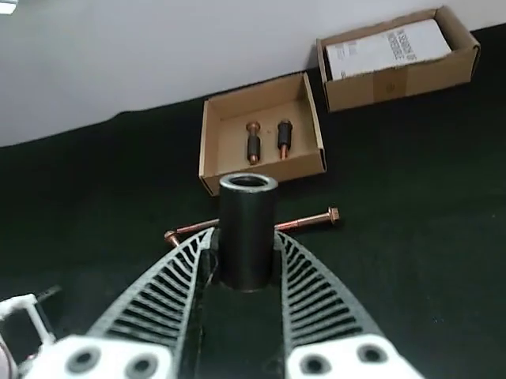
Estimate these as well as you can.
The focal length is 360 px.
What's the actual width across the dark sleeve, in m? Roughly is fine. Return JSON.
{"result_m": 0.02}
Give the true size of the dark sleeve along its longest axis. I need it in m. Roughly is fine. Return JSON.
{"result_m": 0.04}
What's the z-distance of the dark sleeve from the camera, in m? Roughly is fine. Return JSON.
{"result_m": 0.12}
